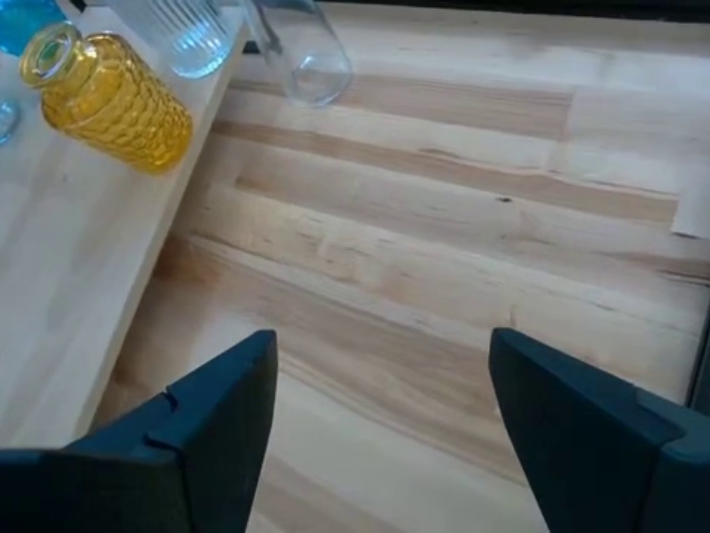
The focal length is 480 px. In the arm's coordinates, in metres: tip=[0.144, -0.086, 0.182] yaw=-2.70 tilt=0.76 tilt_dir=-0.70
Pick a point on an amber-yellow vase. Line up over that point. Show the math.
Amber-yellow vase: pixel (110, 105)
Spot straight below the gripper: (485, 395)
Error right in the image ≈ -0.198 m
Error up in the image ≈ 0.169 m
Image right, in the arm's axes = (cos(yaw), sin(yaw)) = (cos(-2.70), sin(-2.70)) = (-0.904, -0.427)
Image up, in the arm's axes = (-sin(yaw), cos(yaw)) = (0.427, -0.904)
Move = error right · image right + error up · image up = -0.198 · (-0.904, -0.427) + 0.169 · (0.427, -0.904) = (0.251, -0.068) m
Target = tip + move = (0.144, -0.086) + (0.251, -0.068) = (0.395, -0.154) m
Distance to move = √(0.251² + (-0.068)²) = 0.260 m
Lined up before moving (within 0.02 m)? 0.260 ≥ 0.02, so no
